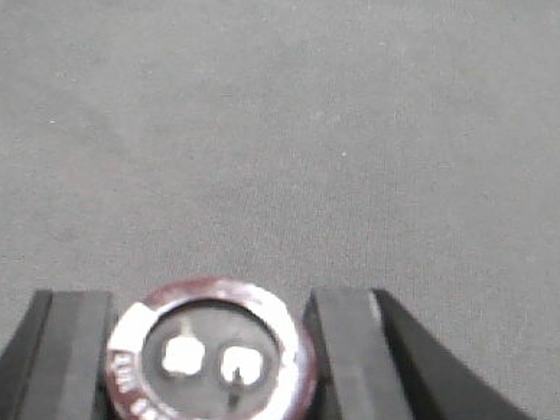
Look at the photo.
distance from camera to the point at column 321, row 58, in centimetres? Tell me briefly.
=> Depth: 72.0 centimetres.
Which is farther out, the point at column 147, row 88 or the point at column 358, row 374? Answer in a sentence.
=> The point at column 147, row 88 is the farther one.
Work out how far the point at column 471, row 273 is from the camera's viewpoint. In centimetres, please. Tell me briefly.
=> About 55.3 centimetres.
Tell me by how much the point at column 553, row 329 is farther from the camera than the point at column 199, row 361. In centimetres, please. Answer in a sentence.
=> The point at column 553, row 329 is farther by 42.7 centimetres.
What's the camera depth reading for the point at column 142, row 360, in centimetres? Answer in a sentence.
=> That's 9.7 centimetres.
